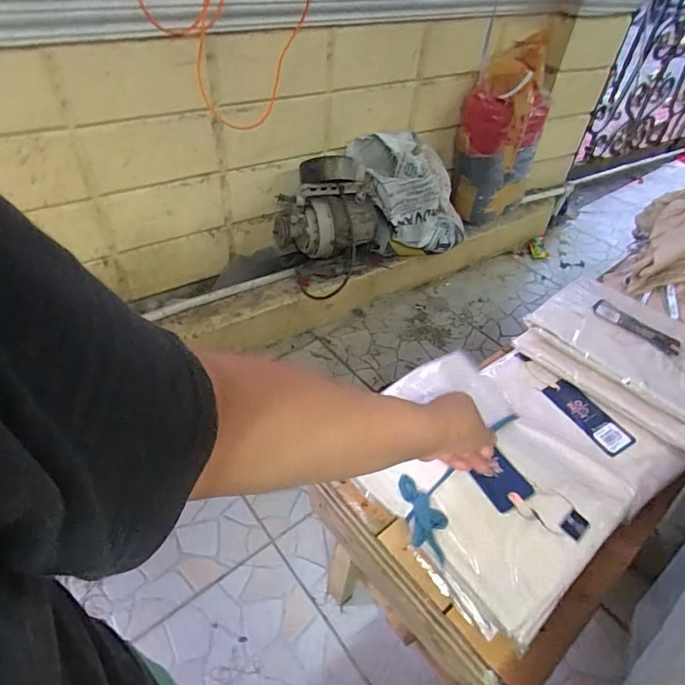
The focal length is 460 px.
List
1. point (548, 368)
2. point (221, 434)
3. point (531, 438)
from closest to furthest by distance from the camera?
1. point (221, 434)
2. point (531, 438)
3. point (548, 368)

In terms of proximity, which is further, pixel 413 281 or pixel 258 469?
pixel 413 281

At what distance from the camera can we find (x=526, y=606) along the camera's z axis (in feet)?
1.327

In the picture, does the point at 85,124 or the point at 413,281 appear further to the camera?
the point at 413,281

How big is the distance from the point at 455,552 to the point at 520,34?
1432 millimetres

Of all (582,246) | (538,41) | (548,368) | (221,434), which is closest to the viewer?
(221,434)

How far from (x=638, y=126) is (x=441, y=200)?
1.502 metres

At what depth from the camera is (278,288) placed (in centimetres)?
130.8

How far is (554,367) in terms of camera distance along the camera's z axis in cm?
64.3

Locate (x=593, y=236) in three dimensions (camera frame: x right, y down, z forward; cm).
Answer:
(101.1, -42.7, 185.9)

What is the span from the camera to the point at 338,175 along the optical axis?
1.186m

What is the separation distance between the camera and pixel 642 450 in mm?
569

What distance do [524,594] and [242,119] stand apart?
3.559 ft

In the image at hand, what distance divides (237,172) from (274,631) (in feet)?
3.362

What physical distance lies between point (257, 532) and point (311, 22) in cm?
109.7

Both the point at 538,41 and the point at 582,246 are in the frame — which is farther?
the point at 582,246

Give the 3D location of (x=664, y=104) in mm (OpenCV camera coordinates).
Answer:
(1538, -1136, 2209)

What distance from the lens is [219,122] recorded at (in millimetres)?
1040

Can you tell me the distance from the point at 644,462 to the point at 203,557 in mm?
787

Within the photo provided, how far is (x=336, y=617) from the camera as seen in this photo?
0.858 m

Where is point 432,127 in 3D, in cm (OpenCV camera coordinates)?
(27.8, -66.2, 142.6)

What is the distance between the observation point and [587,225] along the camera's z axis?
2.021 m

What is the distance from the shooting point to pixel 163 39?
0.869 m
